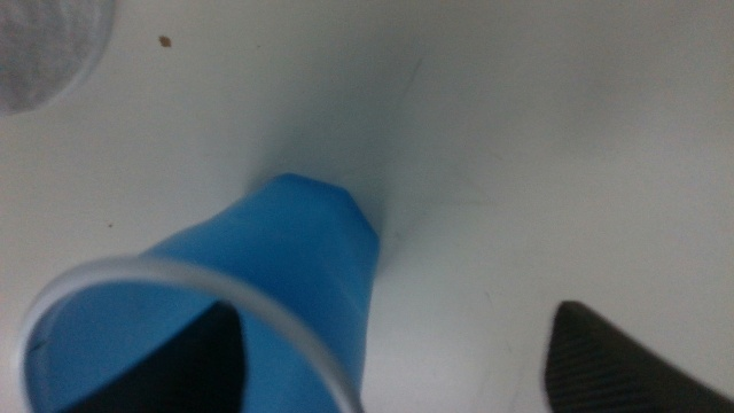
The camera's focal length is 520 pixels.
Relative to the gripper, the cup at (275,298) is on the left.
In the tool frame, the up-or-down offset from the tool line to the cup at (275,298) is 0.011 m up.
